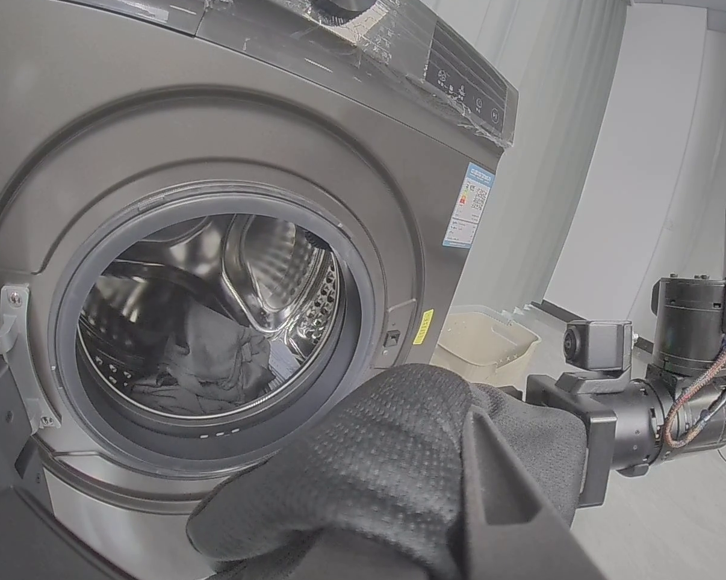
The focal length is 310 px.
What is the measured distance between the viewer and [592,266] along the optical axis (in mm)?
1956

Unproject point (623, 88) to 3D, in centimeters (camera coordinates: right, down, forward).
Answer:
(198.4, -156.6, 155.9)

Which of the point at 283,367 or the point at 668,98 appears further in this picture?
the point at 668,98

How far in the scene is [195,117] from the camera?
193mm

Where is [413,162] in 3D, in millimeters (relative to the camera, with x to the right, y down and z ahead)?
(48, -130, 299)

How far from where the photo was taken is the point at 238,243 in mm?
537

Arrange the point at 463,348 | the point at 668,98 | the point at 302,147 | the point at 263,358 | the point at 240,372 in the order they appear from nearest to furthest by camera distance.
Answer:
the point at 302,147
the point at 240,372
the point at 263,358
the point at 463,348
the point at 668,98

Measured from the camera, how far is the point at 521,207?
148.7cm

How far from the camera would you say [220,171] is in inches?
8.75

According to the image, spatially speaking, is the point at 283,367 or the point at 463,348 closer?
the point at 283,367

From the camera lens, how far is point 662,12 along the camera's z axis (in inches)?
45.02

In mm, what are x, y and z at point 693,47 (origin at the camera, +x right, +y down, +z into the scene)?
(2466, -1837, 1056)

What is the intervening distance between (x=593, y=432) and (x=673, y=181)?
2600mm

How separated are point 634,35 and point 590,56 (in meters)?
0.956

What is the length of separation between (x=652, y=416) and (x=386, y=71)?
0.322 meters

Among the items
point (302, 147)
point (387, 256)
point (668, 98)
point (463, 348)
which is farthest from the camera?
point (668, 98)

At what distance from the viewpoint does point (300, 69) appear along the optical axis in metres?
0.200

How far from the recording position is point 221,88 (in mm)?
184

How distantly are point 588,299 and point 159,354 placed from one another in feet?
8.342

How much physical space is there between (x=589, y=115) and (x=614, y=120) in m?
0.391

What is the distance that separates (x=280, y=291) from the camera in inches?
25.33

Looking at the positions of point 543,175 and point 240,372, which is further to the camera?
point 543,175

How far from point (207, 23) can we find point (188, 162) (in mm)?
96
